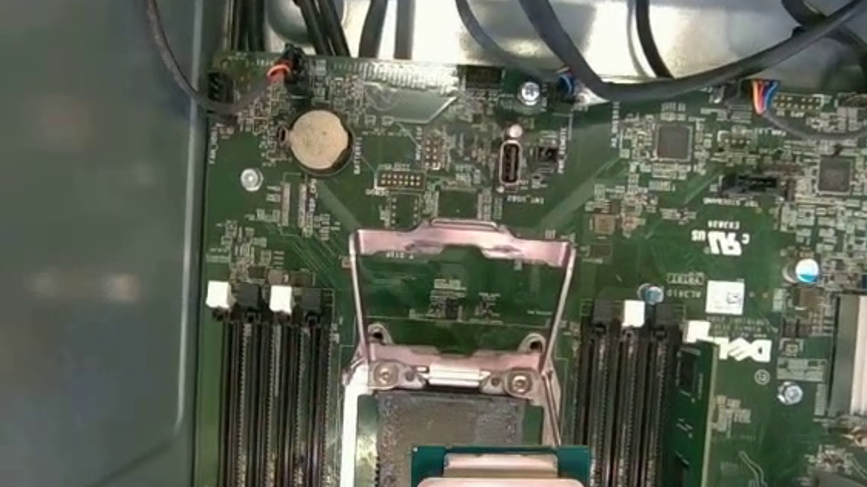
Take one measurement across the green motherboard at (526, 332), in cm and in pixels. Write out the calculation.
Actual size ~ 22.5 cm
Opposite edges: (201, 329), (835, 335)
Apparent size = sqrt((835 - 201)**2 + (335 - 329)**2) = 634 px
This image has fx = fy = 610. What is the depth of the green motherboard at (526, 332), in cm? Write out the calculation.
Depth = focal length * actual size / apparent size = 610 * 22.5 / 634 = 21.6 cm
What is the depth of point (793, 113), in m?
0.213
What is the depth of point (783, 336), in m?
0.217
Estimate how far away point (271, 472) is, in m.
0.216
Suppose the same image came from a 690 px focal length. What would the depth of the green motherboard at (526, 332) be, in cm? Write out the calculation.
Depth = focal length * actual size / apparent size = 690 * 22.5 / 634 = 24.5 cm
